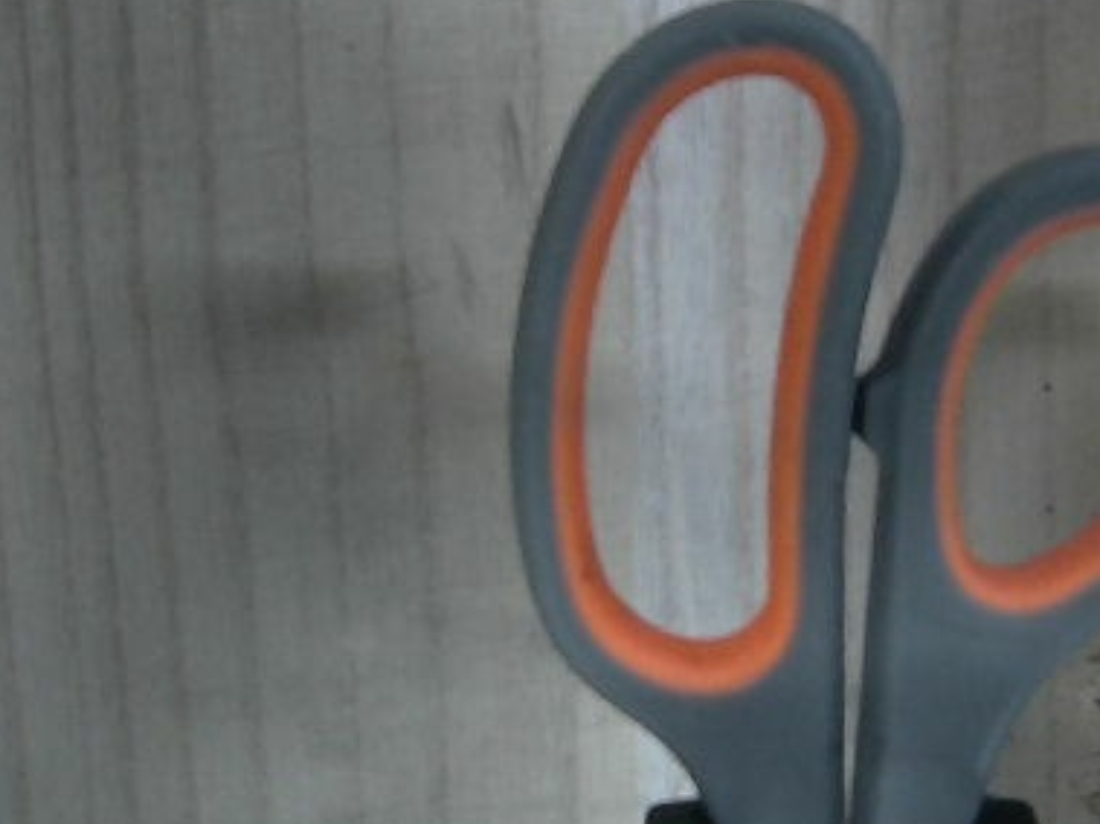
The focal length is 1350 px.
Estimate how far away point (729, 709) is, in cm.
13.8
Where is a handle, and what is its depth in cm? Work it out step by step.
Position in the image: (747, 703)
Edge pixels: (513, 471), (843, 499)
Span in the image = √((843 - 513)² + (499 - 471)²) = 331 px
Real span ≈ 3.6 cm
Depth = focal length · real span / span in the image = 1350 · 3.6 / 331 = 14.7 cm
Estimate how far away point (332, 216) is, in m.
0.199
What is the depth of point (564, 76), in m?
0.200
